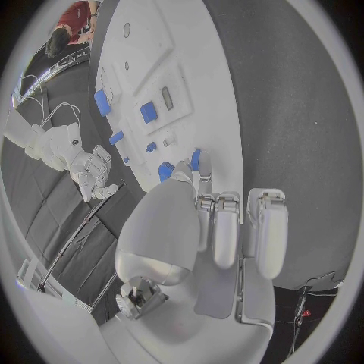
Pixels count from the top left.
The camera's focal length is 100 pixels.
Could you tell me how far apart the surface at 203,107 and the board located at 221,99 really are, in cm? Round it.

2 centimeters

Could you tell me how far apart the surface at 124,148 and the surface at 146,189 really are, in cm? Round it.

14 centimeters

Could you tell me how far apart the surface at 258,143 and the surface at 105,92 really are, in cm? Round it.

36 centimeters

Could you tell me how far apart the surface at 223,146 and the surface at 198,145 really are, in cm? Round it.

3 centimeters

